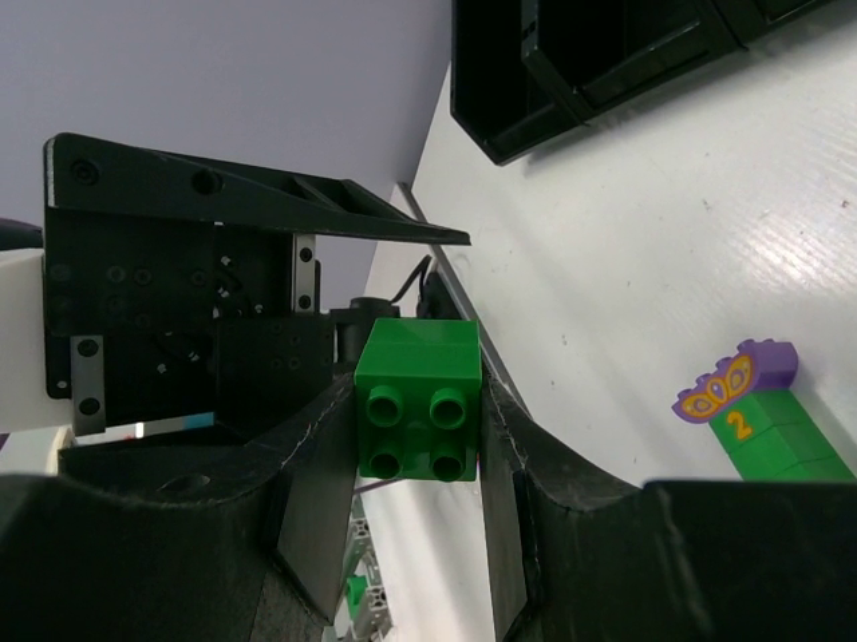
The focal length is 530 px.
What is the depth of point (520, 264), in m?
0.502
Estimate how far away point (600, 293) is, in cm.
40.3
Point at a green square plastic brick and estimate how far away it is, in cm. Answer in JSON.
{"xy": [418, 375], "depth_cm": 13.3}
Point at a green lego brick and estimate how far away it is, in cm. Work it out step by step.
Location: (784, 447)
Edges: (773, 427), (787, 468)
Size in pixels = sqrt((787 - 773)^2 + (468 - 427)^2) = 43 px
Real size ≈ 2.0 cm
Depth = focal length * real size / size in pixels = 530 * 2.0 / 43 = 24.7 cm
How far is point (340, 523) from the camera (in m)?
0.112
